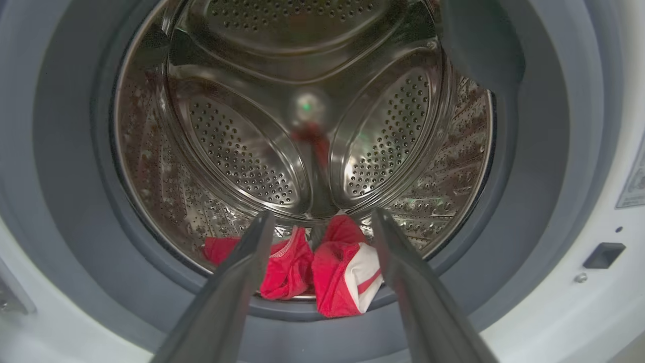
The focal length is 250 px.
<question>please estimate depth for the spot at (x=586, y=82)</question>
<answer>9.9 cm</answer>
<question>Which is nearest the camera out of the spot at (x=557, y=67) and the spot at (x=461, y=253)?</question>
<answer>The spot at (x=557, y=67)</answer>
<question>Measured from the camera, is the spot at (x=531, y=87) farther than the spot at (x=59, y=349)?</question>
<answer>No</answer>
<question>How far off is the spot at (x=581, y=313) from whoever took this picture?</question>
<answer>18.1 cm</answer>
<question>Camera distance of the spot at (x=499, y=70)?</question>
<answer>11.2 cm</answer>
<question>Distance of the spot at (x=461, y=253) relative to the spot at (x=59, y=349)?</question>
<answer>32.9 cm</answer>
